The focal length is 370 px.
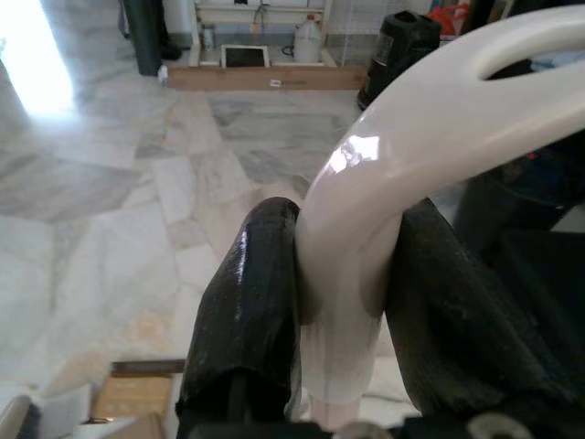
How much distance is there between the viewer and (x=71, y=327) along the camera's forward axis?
0.84 m

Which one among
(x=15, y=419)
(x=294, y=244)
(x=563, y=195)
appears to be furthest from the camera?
(x=563, y=195)

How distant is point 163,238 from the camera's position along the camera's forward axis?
1.04 meters

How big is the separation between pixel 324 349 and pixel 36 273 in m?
1.08

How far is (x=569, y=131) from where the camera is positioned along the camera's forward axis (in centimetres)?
8.4

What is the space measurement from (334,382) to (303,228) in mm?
57

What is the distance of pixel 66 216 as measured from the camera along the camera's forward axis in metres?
1.08

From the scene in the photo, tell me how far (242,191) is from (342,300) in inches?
44.82

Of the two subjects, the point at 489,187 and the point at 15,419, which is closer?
the point at 15,419

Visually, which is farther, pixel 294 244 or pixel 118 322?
pixel 118 322

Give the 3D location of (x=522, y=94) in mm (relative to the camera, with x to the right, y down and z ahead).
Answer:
(53, -28, 84)

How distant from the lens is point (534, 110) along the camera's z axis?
8.1 centimetres

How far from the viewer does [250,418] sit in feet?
0.29

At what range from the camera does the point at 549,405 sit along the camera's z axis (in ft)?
0.26

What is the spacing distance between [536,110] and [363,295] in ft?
0.18

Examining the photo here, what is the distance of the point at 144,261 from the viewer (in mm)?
976

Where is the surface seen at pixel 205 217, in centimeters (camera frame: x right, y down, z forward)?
(-26.0, 0.5, 110.4)
